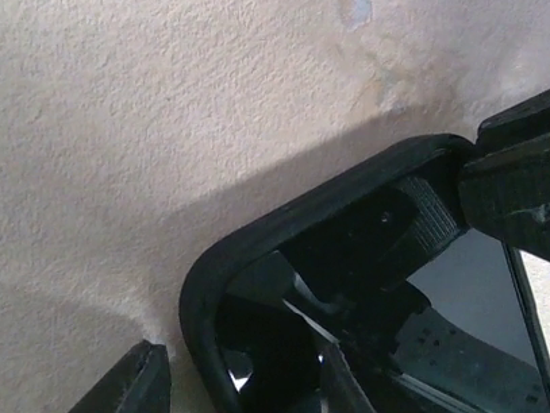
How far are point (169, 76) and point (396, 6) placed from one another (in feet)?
0.183

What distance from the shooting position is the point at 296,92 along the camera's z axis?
0.353 feet

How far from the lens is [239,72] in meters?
0.101

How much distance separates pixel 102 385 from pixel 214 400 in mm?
26

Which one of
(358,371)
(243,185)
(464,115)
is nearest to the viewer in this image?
(358,371)

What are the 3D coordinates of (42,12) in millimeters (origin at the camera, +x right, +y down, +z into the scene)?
(-39, -32, 84)

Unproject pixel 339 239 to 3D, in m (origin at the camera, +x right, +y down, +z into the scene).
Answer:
(0.012, 0.006, 0.104)

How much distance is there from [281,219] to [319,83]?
0.031m

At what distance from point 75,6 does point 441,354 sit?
0.335 ft

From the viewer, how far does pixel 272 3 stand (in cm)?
10.3

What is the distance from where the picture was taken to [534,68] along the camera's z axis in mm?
140

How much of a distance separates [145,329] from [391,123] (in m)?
0.069

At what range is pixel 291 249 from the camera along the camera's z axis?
99 mm

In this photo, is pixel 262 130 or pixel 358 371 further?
pixel 262 130

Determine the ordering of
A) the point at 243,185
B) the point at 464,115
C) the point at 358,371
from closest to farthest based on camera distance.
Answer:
the point at 358,371
the point at 243,185
the point at 464,115

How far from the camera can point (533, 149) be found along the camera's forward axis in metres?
0.100

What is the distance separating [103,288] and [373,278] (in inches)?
2.08

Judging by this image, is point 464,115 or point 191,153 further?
point 464,115

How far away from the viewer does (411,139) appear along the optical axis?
120 millimetres

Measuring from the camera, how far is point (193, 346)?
91 millimetres

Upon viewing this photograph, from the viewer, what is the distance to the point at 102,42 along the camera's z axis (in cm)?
8.9

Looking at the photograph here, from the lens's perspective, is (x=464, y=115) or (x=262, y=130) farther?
(x=464, y=115)

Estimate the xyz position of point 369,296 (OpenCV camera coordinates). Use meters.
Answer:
(0.019, 0.018, 0.108)
